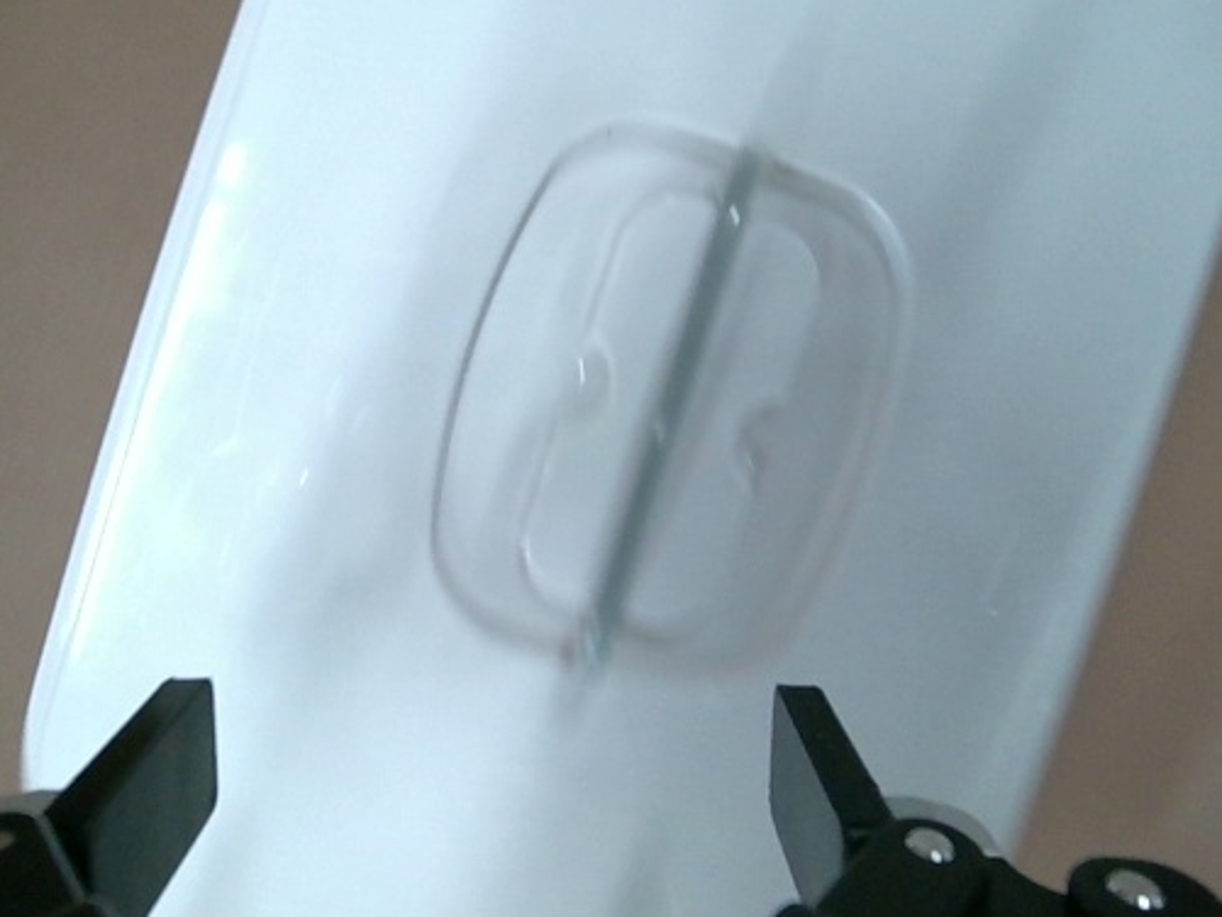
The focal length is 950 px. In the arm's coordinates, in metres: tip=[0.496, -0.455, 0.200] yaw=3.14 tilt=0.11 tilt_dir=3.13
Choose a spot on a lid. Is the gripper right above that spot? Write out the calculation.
Lid: pixel (308, 367)
Going straight down, the gripper lands at: (483, 567)
Gap right in the picture ~ -0.041 m
Gap up in the picture ~ 0.053 m
Picture right, in the arm's axes = (cos(yaw), sin(yaw)) = (cos(3.14), sin(3.14)) = (-1.000, 0.002)
Picture up, in the arm's axes = (-sin(yaw), cos(yaw)) = (-0.002, -1.000)
Move = gap right * picture right + gap up * picture up = -0.041 * (-1.000, 0.002) + 0.053 * (-0.002, -1.000) = (0.041, -0.053) m
New position = tip + move = (0.496, -0.455) + (0.041, -0.053) = (0.537, -0.508) m
Distance to move = sqrt(0.041**2 + (-0.053)**2) = 0.067 m
Lined up (within 0.02 m)? 0.067 >= 0.02, so no
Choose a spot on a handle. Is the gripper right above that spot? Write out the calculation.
Handle: pixel (671, 413)
Going straight down, the gripper lands at: (483, 567)
Gap right in the picture ~ 0.050 m
Gap up in the picture ~ 0.037 m
Picture right, in the arm's axes = (cos(yaw), sin(yaw)) = (cos(3.14), sin(3.14)) = (-1.000, 0.002)
Picture up, in the arm's axes = (-sin(yaw), cos(yaw)) = (-0.002, -1.000)
Move = gap right * picture right + gap up * picture up = 0.050 * (-1.000, 0.002) + 0.037 * (-0.002, -1.000) = (-0.050, -0.037) m
New position = tip + move = (0.496, -0.455) + (-0.050, -0.037) = (0.446, -0.492) m
Distance to move = sqrt((-0.050)**2 + (-0.037)**2) = 0.062 m
Lined up (within 0.02 m)? 0.062 >= 0.02, so no
